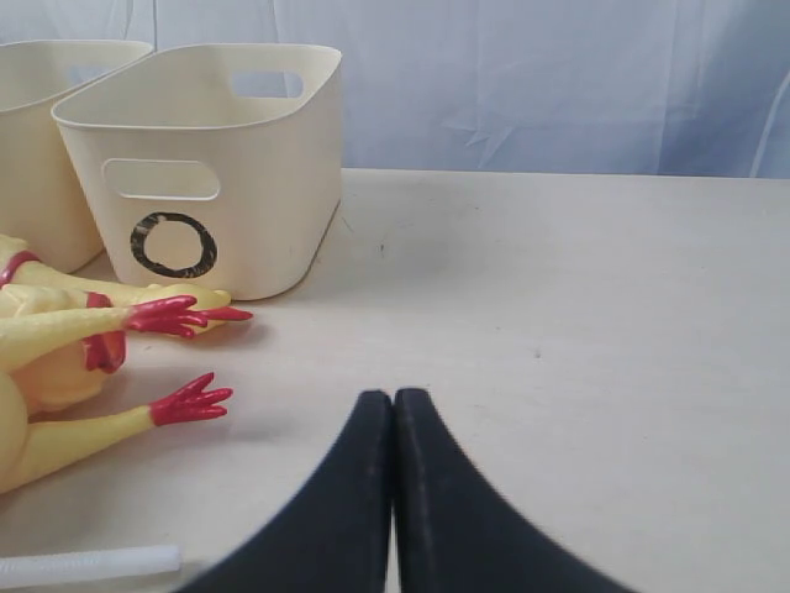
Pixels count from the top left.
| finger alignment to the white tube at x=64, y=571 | left: 15 centimeters, down: 15 centimeters |
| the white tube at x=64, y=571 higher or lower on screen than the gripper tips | lower |
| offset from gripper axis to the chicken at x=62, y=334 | left: 17 centimeters, down: 7 centimeters |
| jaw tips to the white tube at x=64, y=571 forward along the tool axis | 11 centimeters |
